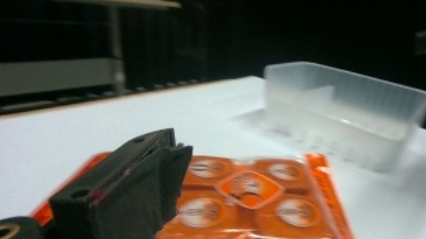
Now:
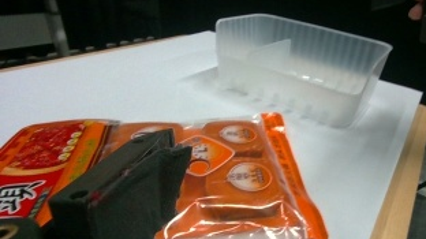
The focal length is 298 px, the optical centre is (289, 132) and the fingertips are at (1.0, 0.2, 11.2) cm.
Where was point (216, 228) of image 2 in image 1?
out of view
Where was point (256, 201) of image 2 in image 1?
[303, 236]
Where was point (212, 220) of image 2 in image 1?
out of view
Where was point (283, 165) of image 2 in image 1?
[328, 205]
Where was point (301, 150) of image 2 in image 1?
[345, 191]
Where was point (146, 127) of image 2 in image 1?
[200, 160]
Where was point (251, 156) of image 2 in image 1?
[298, 193]
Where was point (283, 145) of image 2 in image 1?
[327, 185]
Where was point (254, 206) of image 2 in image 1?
out of view
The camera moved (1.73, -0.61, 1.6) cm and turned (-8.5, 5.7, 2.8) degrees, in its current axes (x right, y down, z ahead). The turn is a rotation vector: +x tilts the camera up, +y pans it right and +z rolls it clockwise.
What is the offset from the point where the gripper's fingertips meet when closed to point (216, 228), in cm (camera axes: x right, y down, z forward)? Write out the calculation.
Same point in image 1: out of view, so can't triangulate
Estimated depth: about 21.6 cm
Right of the camera = (x - centre x) * depth / focal length = (216 - 289) * 21.6 / 298 = -5.3 cm
Down from the camera = (y - centre y) * depth / focal length = (228 - 132) * 21.6 / 298 = 7.0 cm
From the fingertips = (right, down, depth) - fingertips = (-5.3, 7.0, 21.6) - (1.0, 0.2, 11.2) = (-6.3, 6.8, 10.4) cm
Between the fingers? no
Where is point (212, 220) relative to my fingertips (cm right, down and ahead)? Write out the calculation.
Same point in image 1: out of view, so can't triangulate
Estimated depth: about 21.7 cm
Right of the camera = (x - centre x) * depth / focal length = (212 - 289) * 21.7 / 298 = -5.6 cm
Down from the camera = (y - centre y) * depth / focal length = (220 - 132) * 21.7 / 298 = 6.4 cm
From the fingertips = (right, down, depth) - fingertips = (-5.6, 6.4, 21.7) - (1.0, 0.2, 11.2) = (-6.6, 6.2, 10.5) cm
Between the fingers? no
